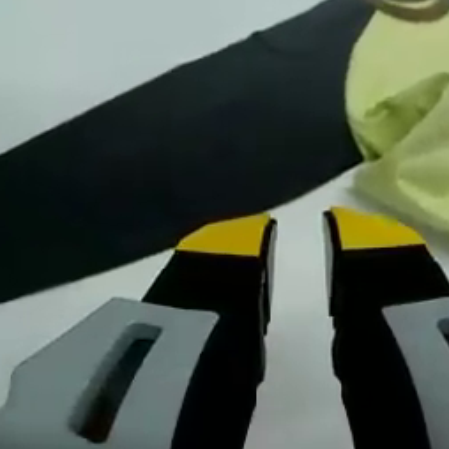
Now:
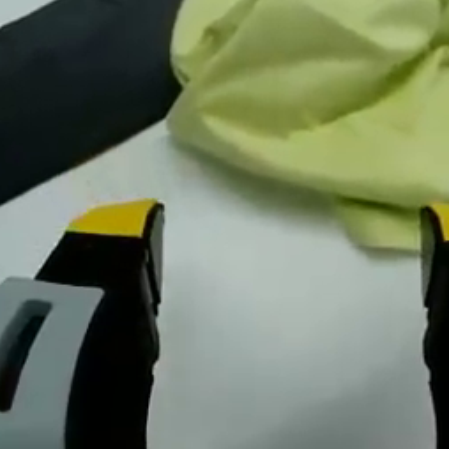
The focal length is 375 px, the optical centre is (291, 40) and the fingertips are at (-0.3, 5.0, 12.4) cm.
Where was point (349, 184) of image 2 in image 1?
out of view
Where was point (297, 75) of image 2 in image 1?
out of view
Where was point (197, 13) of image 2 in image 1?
[363, 78]
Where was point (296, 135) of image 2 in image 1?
out of view
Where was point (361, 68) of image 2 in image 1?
out of view
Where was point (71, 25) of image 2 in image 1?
[250, 75]
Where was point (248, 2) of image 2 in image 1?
[425, 88]
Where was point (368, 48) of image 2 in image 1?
out of view
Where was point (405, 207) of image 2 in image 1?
out of view
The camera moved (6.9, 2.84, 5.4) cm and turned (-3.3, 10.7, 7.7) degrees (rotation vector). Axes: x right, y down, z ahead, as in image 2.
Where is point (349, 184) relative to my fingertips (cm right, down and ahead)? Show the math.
Match in image 1: out of view, so can't triangulate
Depth by eye ~ 15.4 cm
Right of the camera ~ 2.5 cm
Down from the camera ~ 6.3 cm
Offset = (right, down, depth) - fingertips = (2.5, 6.3, 15.4) - (-0.3, 5.0, 12.4) = (2.8, 1.3, 3.0) cm
Would the fingertips close on that exact spot? no
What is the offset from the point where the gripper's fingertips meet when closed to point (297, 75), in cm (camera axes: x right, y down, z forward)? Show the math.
Match in image 1: out of view, so can't triangulate
Depth by eye ~ 18.0 cm
Right of the camera = (x - centre x) * depth / focal length = (297 - 291) * 18.0 / 375 = 0.3 cm
Down from the camera = (y - centre y) * depth / focal length = (75 - 40) * 18.0 / 375 = 1.7 cm
Offset = (right, down, depth) - fingertips = (0.3, 1.7, 18.0) - (-0.3, 5.0, 12.4) = (0.6, -3.3, 5.6) cm
Would the fingertips close on that exact spot? no
